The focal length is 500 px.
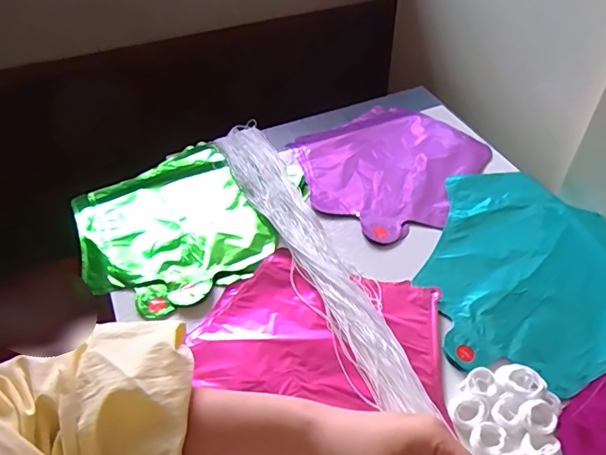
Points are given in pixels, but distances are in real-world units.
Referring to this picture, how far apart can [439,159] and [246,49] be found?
21.87 inches

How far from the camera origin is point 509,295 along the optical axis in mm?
475

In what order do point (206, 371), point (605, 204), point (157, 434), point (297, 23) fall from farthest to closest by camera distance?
point (297, 23) > point (605, 204) > point (206, 371) > point (157, 434)

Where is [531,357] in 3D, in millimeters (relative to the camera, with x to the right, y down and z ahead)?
(198, 112, 430)

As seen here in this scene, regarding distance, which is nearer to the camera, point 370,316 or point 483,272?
point 370,316

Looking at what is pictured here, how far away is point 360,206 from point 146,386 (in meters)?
0.311

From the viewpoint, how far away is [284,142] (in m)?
0.674

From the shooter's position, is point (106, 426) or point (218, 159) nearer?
point (106, 426)

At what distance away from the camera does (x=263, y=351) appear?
434mm

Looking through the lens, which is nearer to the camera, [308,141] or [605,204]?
[605,204]

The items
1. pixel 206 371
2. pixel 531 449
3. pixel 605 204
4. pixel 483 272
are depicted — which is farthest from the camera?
pixel 605 204

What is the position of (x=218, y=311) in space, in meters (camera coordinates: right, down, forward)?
(-0.079, 0.079, 0.467)

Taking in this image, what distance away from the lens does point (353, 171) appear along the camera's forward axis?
23.90 inches

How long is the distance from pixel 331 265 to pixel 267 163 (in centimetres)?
17.4

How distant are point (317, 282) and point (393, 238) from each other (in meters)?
0.109

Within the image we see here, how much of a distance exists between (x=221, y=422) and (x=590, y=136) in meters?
0.497

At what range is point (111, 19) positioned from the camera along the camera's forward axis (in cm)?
102.7

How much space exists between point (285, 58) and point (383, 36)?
0.206 metres

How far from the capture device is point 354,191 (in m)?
0.579

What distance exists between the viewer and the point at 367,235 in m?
0.533

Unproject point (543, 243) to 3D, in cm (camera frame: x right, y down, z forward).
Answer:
(25.0, 1.7, 51.8)

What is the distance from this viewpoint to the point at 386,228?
540 millimetres

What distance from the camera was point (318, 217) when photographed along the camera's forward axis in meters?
0.550
